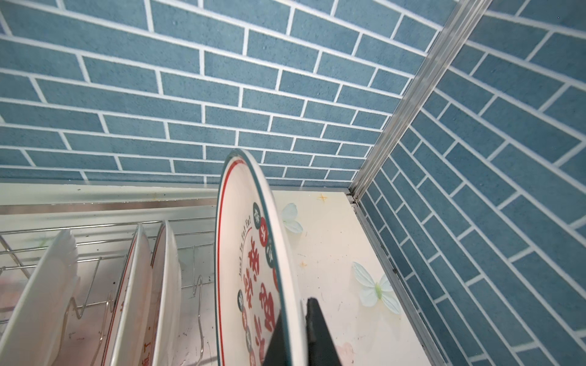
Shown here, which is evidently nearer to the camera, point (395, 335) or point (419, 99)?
point (395, 335)

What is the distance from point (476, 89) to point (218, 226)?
1.589 ft

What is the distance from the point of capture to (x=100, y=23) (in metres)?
0.27

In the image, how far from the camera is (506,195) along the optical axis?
32.5 centimetres

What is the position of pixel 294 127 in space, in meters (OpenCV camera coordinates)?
(-0.008, -0.131, 0.454)

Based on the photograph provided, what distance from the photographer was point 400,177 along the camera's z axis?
20.02 inches

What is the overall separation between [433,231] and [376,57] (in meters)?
0.35

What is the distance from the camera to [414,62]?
421 mm

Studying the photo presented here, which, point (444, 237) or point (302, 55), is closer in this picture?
point (302, 55)

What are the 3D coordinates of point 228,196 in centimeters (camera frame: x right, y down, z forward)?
(-6.1, 0.4, 18.0)

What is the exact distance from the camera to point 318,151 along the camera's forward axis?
20.35 inches

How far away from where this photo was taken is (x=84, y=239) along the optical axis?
12.86 inches

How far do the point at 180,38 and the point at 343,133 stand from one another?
352mm

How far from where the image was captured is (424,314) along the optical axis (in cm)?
44.4

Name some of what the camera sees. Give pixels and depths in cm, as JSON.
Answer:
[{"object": "upright plate", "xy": [250, 253], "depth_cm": 15.3}]

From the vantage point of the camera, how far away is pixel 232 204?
179 mm

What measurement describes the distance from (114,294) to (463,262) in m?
0.57

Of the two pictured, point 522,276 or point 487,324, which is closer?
point 522,276
